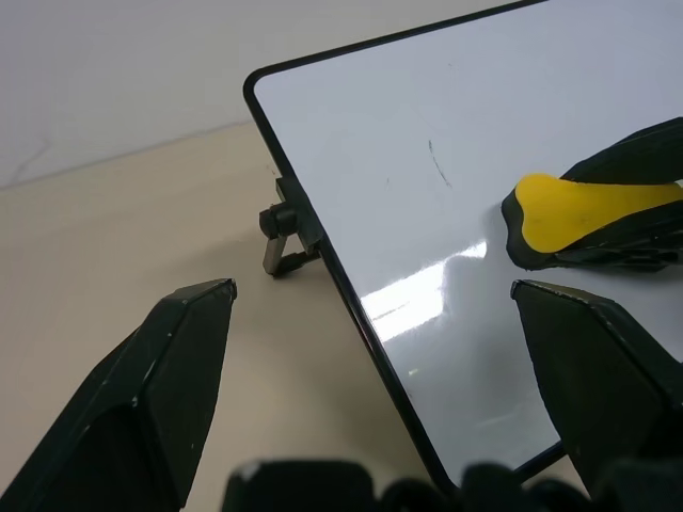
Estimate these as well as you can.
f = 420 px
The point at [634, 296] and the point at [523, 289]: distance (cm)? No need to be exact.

~10 centimeters.

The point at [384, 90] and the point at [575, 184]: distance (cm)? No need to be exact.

~9 centimeters.

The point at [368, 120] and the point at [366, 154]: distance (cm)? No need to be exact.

~2 centimeters.

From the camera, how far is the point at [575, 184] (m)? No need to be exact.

~0.17 meters.

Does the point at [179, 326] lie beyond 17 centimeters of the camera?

No.

